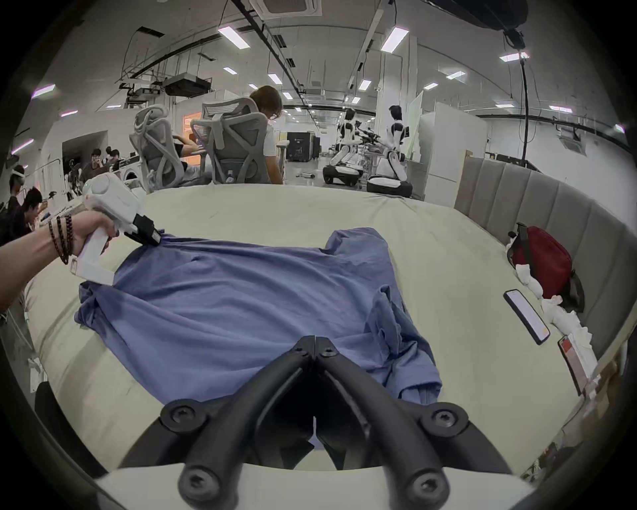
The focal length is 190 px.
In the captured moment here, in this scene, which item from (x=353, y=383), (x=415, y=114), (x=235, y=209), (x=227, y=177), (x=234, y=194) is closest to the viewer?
(x=353, y=383)

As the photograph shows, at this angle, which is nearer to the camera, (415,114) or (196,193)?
(196,193)

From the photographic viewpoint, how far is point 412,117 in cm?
256.7

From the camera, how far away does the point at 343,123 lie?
2915 mm

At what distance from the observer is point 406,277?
336mm

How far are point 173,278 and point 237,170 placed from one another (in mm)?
1031

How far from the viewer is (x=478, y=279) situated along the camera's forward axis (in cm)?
33.9

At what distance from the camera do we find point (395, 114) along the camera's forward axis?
2.139m

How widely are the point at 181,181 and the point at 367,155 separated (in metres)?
3.426

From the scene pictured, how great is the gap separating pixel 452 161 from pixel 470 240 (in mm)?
2686

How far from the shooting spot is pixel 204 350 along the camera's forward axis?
0.171 metres

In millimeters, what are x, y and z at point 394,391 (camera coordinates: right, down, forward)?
(67, 119, 129)

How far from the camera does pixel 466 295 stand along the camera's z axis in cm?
29.5

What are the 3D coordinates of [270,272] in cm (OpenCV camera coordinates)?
(-8.1, 2.8, 30.9)

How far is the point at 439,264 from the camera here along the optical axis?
385 mm

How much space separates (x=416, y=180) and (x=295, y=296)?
3448mm

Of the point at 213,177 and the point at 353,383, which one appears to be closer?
the point at 353,383

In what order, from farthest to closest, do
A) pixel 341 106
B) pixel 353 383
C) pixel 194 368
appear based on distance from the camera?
pixel 341 106 → pixel 194 368 → pixel 353 383

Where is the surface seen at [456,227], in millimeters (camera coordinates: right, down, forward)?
(556, -110, 630)

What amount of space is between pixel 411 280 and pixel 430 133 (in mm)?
3179

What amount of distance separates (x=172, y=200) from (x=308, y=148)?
6876 mm

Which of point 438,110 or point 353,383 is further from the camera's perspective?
point 438,110

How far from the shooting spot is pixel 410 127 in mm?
2648
